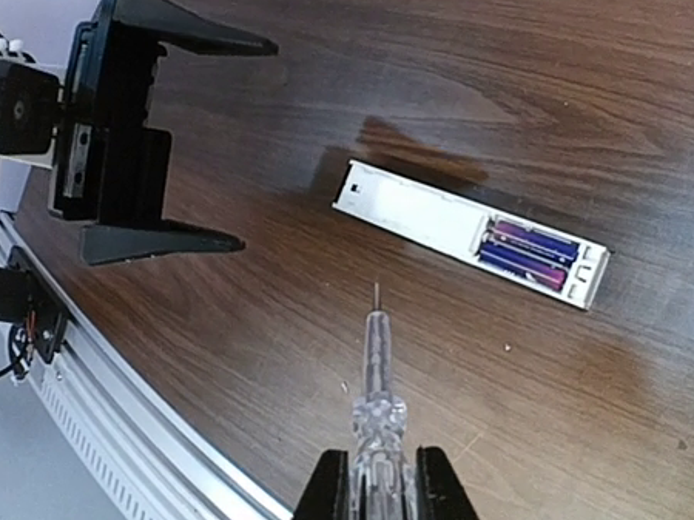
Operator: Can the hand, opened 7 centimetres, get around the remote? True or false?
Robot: true
